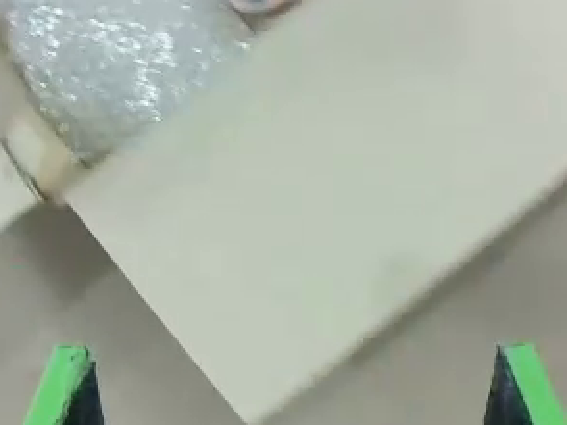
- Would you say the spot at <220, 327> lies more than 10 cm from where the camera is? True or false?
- true
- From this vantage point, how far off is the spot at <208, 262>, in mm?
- Somewhere near 294 mm.
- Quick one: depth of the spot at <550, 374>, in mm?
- That's 372 mm.
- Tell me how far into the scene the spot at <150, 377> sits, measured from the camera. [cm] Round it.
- About 39 cm from the camera.
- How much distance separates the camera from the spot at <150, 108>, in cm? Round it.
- Estimated at 39 cm.
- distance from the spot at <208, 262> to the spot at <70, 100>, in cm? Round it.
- That's roughly 15 cm.
